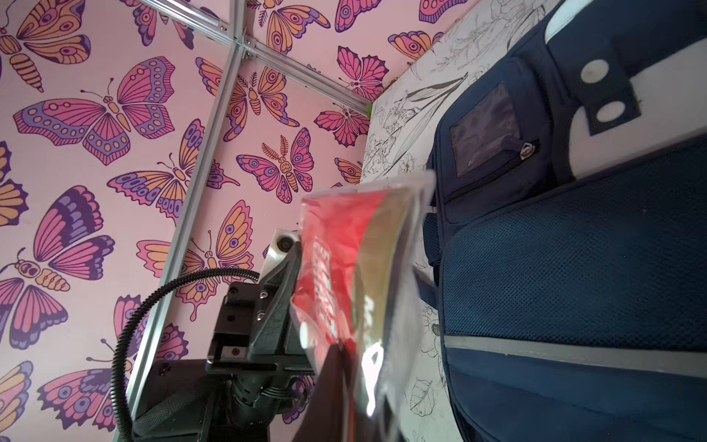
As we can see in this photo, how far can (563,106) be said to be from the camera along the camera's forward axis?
212 mm

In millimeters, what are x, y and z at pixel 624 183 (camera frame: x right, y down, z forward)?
(170, -19, 152)

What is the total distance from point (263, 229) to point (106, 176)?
1.097 feet

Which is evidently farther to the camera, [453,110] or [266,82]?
[266,82]

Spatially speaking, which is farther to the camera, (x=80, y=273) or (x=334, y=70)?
(x=334, y=70)

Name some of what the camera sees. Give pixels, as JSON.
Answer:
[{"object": "wrapping", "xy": [344, 268]}]

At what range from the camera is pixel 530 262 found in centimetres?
18.9

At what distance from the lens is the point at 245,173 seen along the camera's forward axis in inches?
25.16

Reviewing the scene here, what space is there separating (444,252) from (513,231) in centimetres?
7.2

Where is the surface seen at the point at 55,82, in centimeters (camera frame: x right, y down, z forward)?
(-59.3, -25.5, 50.4)

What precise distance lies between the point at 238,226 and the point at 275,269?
0.449 metres

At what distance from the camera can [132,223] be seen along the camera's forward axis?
0.533m

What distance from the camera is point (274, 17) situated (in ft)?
1.938

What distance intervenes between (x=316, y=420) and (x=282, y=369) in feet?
0.539

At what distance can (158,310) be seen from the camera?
52.1 cm

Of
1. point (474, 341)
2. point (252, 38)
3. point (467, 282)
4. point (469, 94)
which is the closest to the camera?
point (474, 341)

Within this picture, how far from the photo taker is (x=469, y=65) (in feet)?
1.391

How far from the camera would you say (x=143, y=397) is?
8.11 inches
